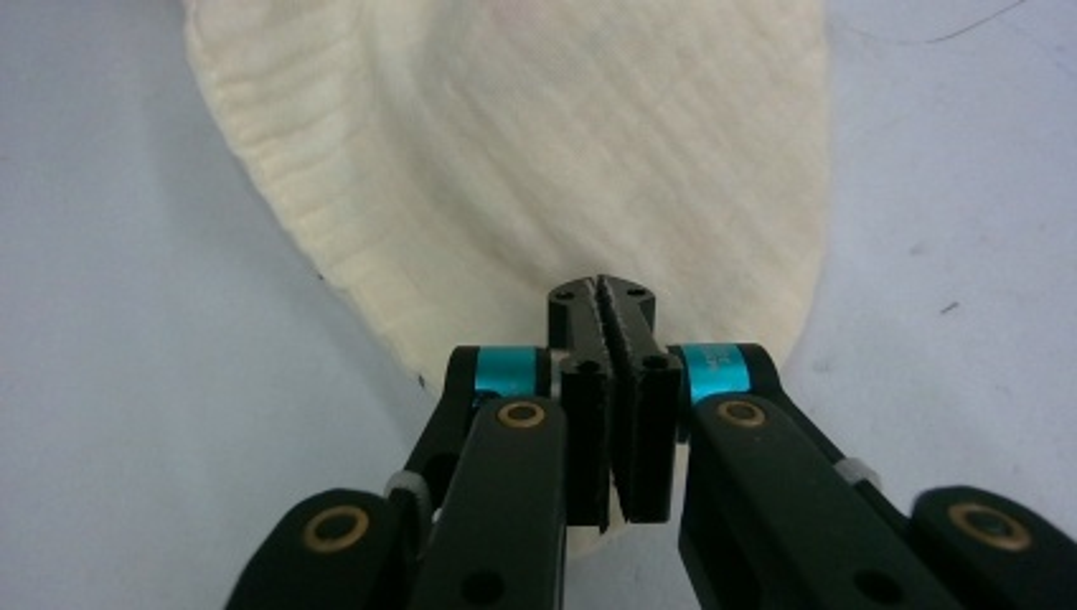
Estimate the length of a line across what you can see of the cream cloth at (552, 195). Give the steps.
Physical size ≈ 13.4 cm
Opposite edges: (265, 195), (826, 195)
Size in pixels = 826 - 265 = 561 px
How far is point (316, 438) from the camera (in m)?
0.118
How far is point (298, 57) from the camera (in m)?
0.142
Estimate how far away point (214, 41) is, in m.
0.153
